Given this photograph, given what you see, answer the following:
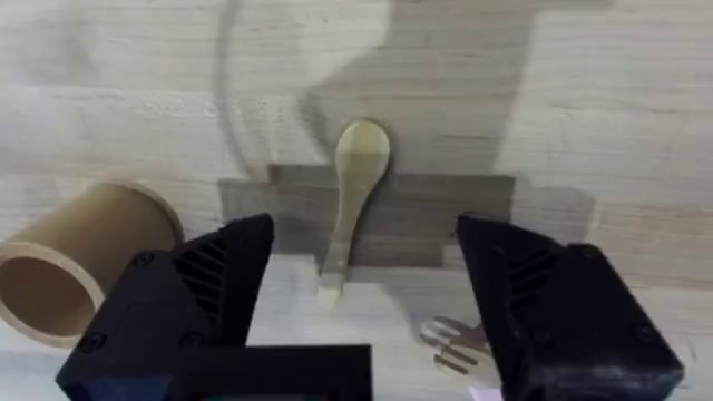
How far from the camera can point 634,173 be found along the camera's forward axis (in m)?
0.187

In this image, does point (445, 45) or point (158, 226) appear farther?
point (158, 226)

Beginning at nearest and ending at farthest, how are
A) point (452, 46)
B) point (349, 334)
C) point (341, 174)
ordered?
1. point (452, 46)
2. point (341, 174)
3. point (349, 334)

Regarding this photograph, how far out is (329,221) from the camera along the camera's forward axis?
21.3 centimetres

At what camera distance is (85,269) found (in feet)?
0.552

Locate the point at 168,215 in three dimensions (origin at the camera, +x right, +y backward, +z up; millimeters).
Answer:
(-104, -220, -11)

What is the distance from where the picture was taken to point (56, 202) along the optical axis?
8.77 inches

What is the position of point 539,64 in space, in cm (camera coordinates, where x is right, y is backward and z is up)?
(7.5, -17.1, 5.5)

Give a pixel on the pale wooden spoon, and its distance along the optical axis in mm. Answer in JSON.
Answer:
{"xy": [353, 184], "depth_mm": 199}

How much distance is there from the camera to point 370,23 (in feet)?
0.558

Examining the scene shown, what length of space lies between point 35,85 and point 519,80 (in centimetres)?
22.5

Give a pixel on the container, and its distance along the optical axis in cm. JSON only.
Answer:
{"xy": [78, 267], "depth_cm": 16.7}

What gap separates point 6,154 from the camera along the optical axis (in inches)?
8.37

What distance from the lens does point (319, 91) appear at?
0.604 ft

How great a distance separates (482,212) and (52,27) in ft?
0.710

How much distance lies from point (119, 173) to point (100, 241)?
0.151 ft

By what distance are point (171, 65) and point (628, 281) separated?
25.0cm

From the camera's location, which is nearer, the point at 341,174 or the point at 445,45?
the point at 445,45

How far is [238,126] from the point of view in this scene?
0.195m
